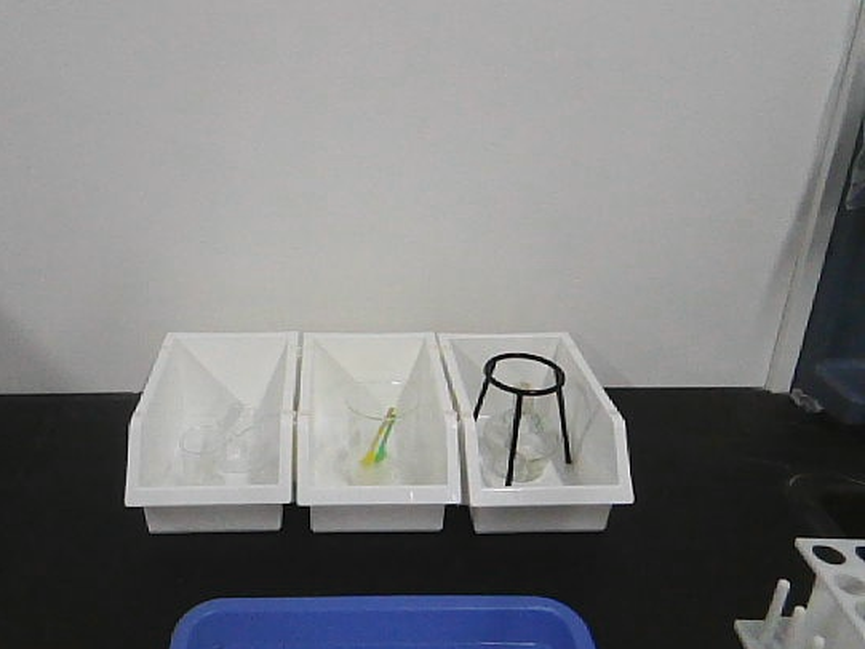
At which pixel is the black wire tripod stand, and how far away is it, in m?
(488, 370), 0.921 m
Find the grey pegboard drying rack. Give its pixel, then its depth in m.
(830, 376), 0.964 m
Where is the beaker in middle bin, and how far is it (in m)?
(378, 414), 0.938 m
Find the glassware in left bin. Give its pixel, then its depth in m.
(224, 453), 0.876 m
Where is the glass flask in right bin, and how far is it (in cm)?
(533, 457), 86.3 cm
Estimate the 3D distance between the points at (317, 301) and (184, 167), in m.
0.224
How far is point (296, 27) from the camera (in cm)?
83.8
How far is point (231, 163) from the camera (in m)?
0.897
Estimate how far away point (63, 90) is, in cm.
86.7
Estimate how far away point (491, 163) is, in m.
0.902
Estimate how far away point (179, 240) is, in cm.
92.9
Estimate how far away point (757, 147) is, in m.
0.903
